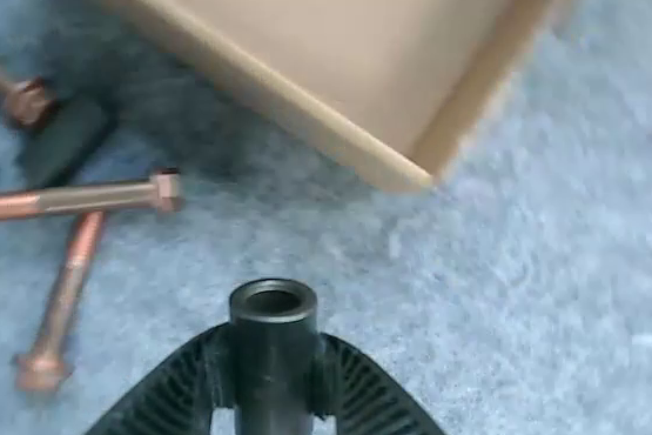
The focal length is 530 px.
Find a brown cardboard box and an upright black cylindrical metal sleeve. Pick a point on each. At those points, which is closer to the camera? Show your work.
Brown cardboard box: pixel (300, 111), depth ≈ 14.9 cm
Upright black cylindrical metal sleeve: pixel (273, 375), depth ≈ 11.1 cm
Depths: 11.1 < 14.9
Closer: upright black cylindrical metal sleeve
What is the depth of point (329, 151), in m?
0.182
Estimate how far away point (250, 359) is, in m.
0.111
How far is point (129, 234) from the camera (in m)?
0.197
